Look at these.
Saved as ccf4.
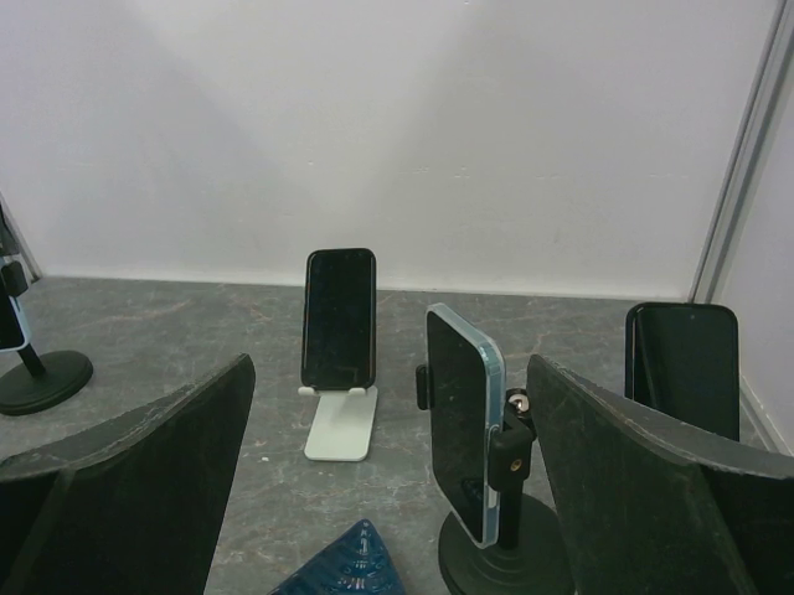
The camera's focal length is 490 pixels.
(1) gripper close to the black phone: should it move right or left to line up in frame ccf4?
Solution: right
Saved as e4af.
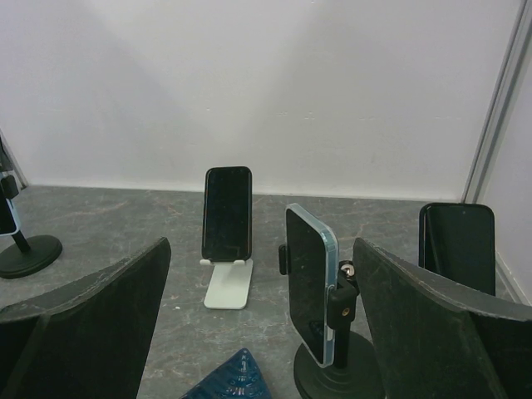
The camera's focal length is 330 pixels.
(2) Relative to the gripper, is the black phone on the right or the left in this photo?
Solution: right
